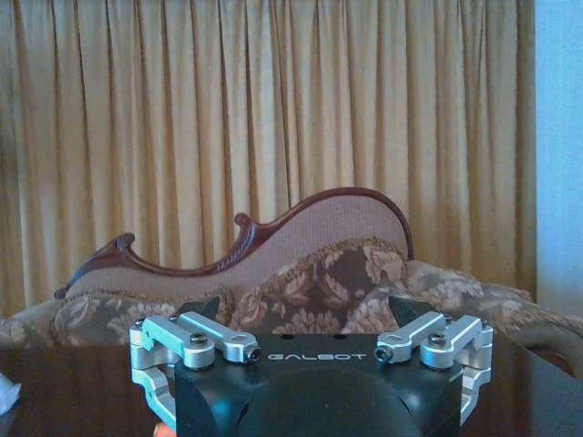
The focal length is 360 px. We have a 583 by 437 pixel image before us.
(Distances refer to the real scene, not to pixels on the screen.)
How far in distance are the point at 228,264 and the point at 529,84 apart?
2133 mm

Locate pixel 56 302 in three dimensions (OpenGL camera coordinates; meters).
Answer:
(-1.064, -0.376, -1.624)

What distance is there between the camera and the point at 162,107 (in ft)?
7.16

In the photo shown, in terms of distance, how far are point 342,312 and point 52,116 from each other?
82.29 inches

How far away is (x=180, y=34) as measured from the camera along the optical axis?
2.17 m

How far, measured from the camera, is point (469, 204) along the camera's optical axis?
2.21 meters

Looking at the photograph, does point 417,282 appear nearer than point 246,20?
Yes

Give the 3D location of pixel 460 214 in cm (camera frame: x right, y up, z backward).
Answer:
(107.9, 4.1, -221.9)

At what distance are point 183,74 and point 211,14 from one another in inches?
16.03

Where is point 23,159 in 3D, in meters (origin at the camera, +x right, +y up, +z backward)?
(-1.628, 0.377, -2.177)

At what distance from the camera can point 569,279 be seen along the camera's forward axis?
1639 mm

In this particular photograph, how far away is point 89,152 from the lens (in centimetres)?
219.4

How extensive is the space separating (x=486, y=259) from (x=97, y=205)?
2.49 meters

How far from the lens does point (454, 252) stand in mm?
2245

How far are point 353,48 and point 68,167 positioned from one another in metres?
1.92

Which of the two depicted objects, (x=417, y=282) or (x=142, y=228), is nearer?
(x=417, y=282)

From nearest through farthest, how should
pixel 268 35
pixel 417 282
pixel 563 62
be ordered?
pixel 417 282
pixel 563 62
pixel 268 35

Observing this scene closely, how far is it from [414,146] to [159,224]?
166.7 cm

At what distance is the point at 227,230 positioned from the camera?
221.8 cm

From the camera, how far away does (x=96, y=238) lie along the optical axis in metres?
2.23

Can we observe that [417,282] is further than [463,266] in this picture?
No

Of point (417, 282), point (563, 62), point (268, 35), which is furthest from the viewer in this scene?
point (268, 35)

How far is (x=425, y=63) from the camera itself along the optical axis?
222.0cm
